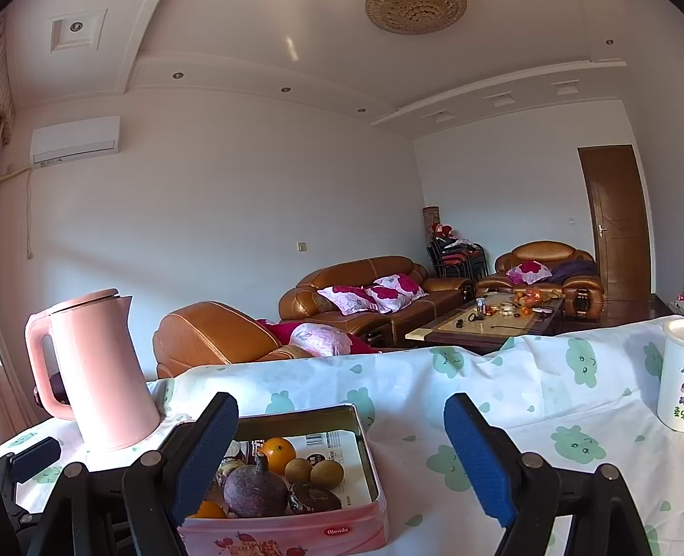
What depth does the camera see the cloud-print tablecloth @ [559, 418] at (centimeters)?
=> Depth: 23.6 centimeters.
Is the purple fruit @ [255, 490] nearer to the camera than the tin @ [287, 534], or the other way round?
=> The tin is the nearer one.
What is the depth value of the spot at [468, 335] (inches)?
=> Its depth is about 59.9 inches.
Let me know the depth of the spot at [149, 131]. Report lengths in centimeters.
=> I'd say 202.3 centimeters.
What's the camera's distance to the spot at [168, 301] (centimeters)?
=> It's 212.3 centimeters away.
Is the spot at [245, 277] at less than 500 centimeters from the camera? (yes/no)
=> yes
